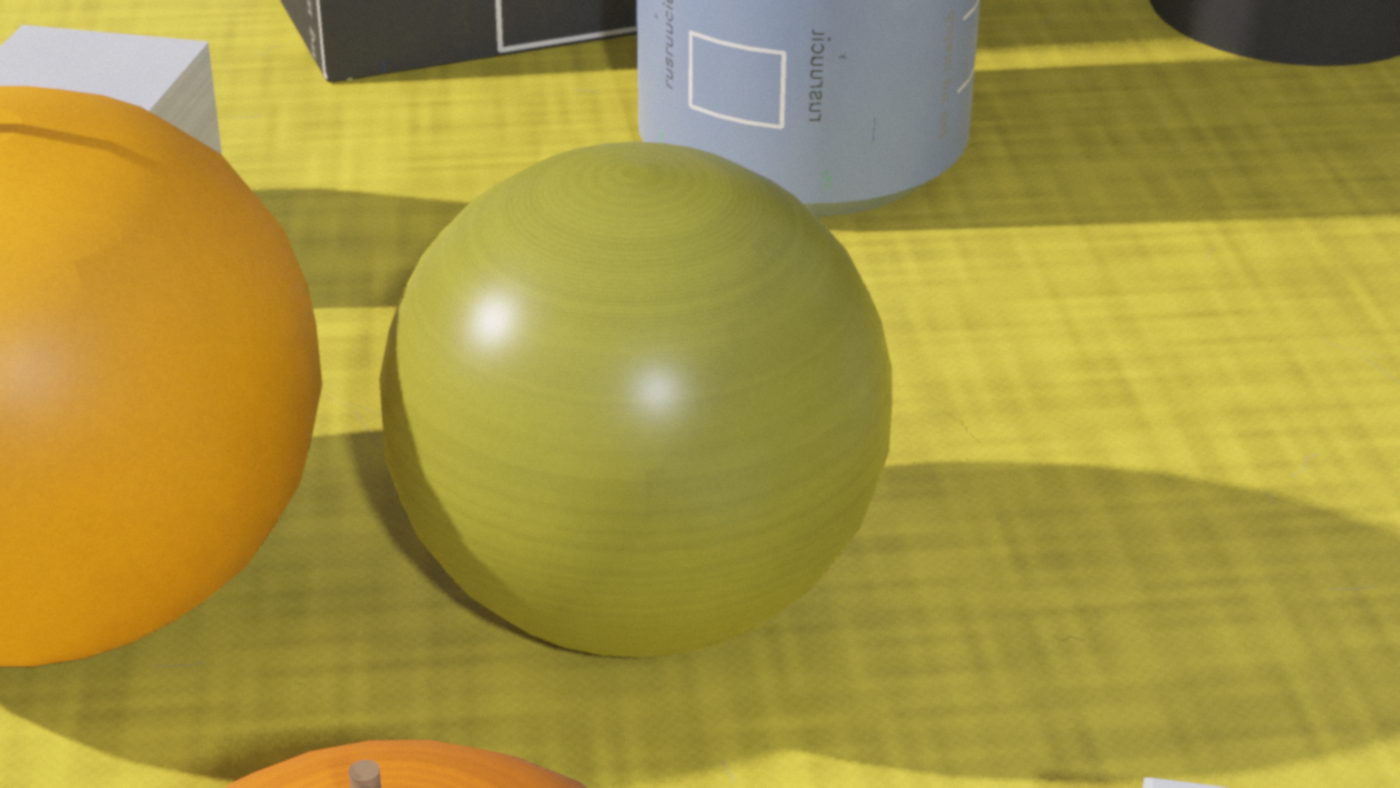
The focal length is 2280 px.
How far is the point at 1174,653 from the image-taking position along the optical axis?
30.7 centimetres

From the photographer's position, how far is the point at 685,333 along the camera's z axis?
0.266m

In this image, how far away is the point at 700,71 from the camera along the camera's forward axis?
39.2cm

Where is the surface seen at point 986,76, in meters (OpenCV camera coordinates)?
(0.057, -0.063, 0.455)

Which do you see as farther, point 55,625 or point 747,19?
point 747,19

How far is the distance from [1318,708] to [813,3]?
14.6cm

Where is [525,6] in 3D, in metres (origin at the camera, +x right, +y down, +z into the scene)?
(-0.035, -0.078, 0.456)

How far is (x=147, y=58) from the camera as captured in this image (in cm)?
38.1

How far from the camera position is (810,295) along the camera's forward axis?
0.276m

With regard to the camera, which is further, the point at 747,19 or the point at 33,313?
the point at 747,19

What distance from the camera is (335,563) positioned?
0.322m

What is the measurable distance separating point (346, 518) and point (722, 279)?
0.288ft

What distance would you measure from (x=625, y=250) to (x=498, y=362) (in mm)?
20

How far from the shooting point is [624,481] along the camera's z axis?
0.266m

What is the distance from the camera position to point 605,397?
0.264 meters

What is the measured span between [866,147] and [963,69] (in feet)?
0.080

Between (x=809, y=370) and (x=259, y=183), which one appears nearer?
(x=809, y=370)
